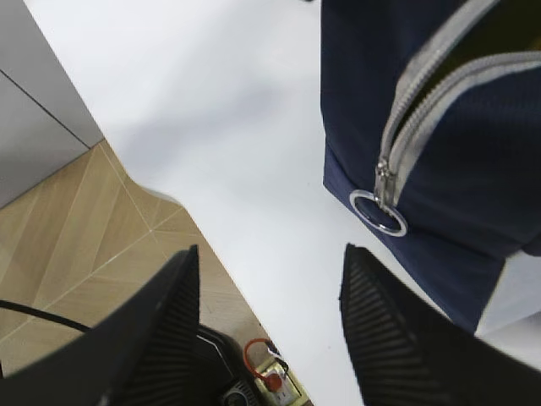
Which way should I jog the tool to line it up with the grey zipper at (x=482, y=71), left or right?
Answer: right
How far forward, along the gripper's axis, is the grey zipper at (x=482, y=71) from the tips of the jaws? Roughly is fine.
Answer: 1 cm
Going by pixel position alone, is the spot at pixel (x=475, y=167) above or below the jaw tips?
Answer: above
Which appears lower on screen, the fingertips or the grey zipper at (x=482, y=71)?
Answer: the fingertips
